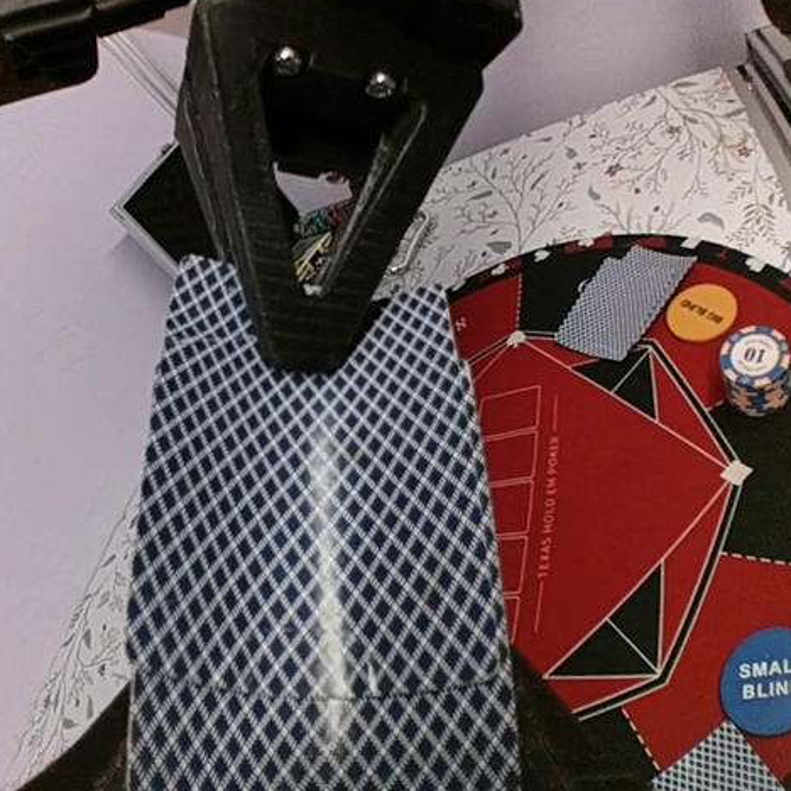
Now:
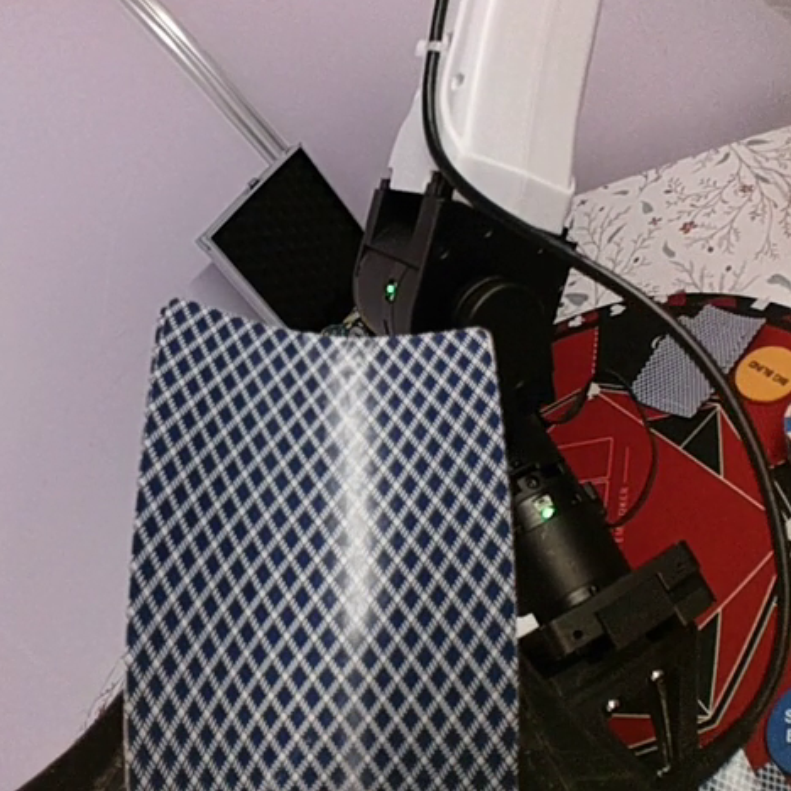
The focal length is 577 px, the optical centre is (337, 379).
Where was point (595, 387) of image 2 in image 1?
[520, 335]
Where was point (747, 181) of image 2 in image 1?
[675, 123]
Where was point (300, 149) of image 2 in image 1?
hidden
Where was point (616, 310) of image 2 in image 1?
[540, 255]
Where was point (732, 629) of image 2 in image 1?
[677, 581]
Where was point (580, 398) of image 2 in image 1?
[505, 346]
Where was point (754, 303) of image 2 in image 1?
[684, 242]
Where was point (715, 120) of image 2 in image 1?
[641, 65]
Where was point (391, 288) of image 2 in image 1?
moved
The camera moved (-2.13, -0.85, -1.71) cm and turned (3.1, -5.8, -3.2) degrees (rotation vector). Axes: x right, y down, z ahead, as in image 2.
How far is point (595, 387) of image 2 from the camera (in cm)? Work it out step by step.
Same point in image 1: (520, 335)
Lens distortion: too large to triangulate
Depth ≈ 42.1 cm
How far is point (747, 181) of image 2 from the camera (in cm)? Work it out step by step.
Same point in image 1: (675, 123)
Lens distortion: too large to triangulate
Depth ≈ 44.5 cm
